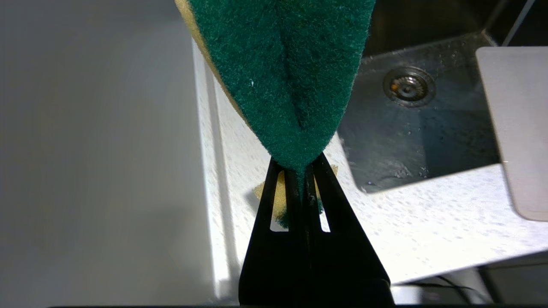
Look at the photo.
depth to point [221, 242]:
27.3 centimetres
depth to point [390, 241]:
31.2 centimetres
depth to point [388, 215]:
32.3 centimetres
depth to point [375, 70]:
68.2 centimetres
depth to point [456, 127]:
59.7 centimetres
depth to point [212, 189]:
30.5 centimetres
